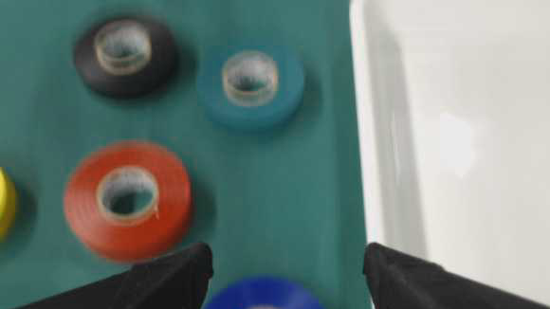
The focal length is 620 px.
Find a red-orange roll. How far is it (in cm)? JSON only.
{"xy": [129, 166], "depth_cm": 37.2}
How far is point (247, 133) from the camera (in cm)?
40.5
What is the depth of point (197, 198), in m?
0.384
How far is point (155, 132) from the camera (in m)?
0.406
